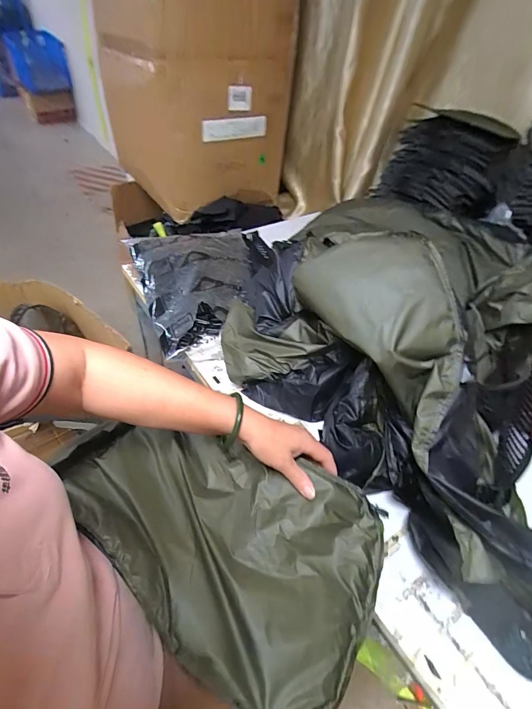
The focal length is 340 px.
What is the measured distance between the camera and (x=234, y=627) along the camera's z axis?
0.299 meters

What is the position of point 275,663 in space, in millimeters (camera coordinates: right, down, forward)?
(8, 293, 279)

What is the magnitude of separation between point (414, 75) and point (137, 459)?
1.204 meters

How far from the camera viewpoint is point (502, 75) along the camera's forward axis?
0.995 metres

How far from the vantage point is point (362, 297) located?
0.405 m

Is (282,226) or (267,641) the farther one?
(282,226)

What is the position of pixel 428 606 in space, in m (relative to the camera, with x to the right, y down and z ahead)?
(0.191, 0.304, 0.385)

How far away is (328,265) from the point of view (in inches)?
16.99

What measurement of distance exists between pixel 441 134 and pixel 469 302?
434 millimetres

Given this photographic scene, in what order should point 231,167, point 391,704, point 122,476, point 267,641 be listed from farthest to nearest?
point 231,167 > point 391,704 > point 122,476 > point 267,641

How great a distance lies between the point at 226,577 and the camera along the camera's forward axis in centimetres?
33.7

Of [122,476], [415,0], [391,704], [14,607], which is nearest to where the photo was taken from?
[14,607]

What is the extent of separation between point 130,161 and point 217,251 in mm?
765

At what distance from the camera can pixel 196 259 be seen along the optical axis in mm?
728

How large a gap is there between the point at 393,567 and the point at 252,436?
246 mm

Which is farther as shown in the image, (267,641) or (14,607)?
(267,641)

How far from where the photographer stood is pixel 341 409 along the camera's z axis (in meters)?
0.477

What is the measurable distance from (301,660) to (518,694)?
9.68 inches

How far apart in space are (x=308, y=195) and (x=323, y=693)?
1.306 metres

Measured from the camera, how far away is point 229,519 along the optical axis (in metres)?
0.396

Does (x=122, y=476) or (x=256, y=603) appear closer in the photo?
(x=256, y=603)

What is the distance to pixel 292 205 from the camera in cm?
138.9

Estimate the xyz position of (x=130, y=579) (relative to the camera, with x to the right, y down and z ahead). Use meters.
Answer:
(-0.146, 0.243, 0.316)
